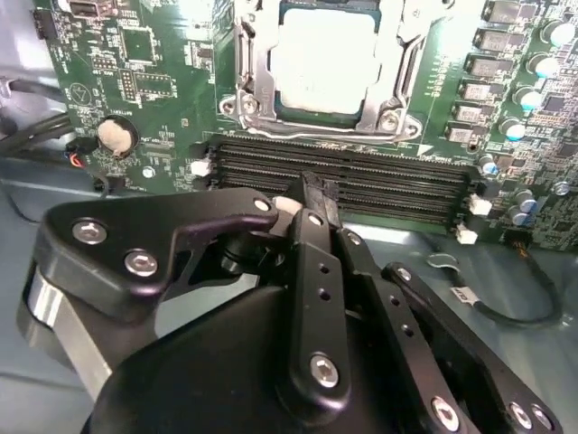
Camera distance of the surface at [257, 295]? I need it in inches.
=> 3.3 inches
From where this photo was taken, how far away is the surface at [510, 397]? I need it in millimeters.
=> 81 millimeters
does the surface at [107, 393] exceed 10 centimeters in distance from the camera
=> nope
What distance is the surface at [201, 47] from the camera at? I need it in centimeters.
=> 17.1 centimeters
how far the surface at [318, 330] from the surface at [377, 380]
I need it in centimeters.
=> 1.8 centimeters
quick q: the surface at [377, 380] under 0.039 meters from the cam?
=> nope
